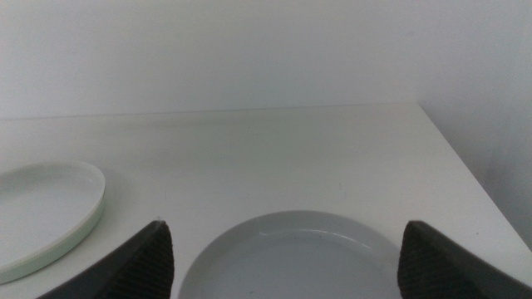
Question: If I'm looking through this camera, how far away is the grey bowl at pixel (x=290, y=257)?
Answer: Approx. 34.2 centimeters.

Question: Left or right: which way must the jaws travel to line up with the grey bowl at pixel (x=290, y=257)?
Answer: Right.

